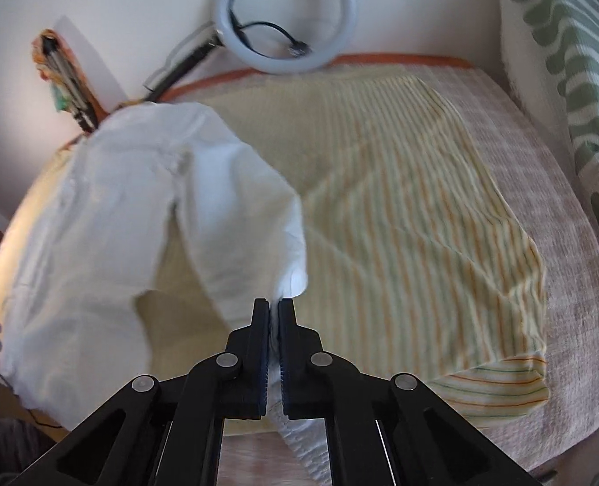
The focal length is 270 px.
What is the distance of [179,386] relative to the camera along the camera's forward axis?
0.067 meters

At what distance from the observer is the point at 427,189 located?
22.3 centimetres

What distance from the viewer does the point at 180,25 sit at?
1.204 feet

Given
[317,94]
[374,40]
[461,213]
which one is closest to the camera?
[461,213]

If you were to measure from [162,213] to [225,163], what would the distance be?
0.088 m

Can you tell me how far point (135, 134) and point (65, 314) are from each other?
31.7 centimetres

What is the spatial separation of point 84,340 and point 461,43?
0.759 meters

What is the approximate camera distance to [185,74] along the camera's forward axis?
0.427m

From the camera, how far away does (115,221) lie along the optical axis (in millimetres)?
269

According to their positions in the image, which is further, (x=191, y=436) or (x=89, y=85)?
(x=89, y=85)

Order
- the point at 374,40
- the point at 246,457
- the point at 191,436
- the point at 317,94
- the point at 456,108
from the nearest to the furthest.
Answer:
the point at 191,436 < the point at 246,457 < the point at 456,108 < the point at 317,94 < the point at 374,40

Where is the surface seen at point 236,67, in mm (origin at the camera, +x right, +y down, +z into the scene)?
(-120, -353, 453)

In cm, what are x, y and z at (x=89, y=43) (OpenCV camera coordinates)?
(-46.5, -45.7, 34.5)

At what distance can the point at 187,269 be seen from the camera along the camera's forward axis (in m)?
0.225

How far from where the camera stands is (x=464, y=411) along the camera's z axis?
0.134 m

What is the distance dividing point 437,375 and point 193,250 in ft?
0.712

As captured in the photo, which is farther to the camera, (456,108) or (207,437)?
(456,108)

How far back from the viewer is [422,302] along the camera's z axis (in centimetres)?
17.7

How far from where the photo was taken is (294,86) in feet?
1.185

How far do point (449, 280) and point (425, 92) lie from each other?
276 mm

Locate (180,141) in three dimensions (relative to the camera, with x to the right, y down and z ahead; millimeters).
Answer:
(-160, -138, 324)

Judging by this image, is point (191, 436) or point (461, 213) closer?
point (191, 436)

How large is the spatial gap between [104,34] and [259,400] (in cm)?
70.0
